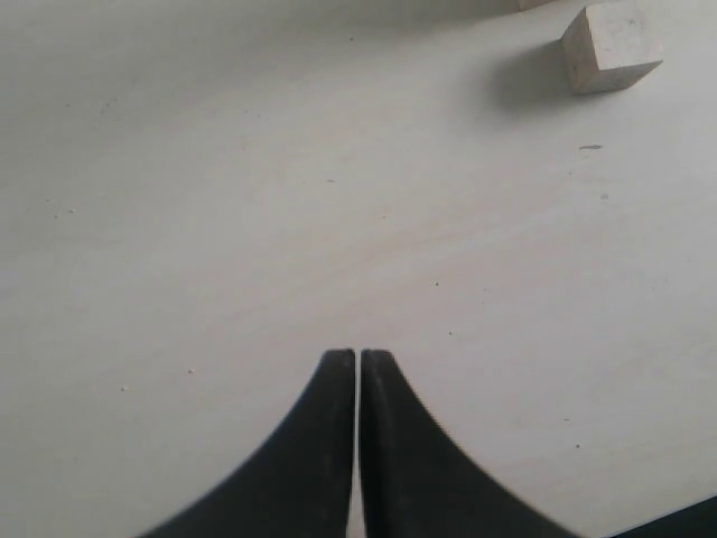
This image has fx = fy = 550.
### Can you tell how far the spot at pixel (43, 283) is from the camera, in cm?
About 33.8 centimetres.

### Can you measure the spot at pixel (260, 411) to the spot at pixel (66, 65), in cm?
25.1 centimetres

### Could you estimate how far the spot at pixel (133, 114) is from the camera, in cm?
That's 35.2 centimetres.

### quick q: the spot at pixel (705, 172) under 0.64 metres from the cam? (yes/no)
Yes.

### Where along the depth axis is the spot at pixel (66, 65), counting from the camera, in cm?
About 35.7 centimetres from the camera.

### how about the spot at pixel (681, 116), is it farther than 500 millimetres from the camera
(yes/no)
No.

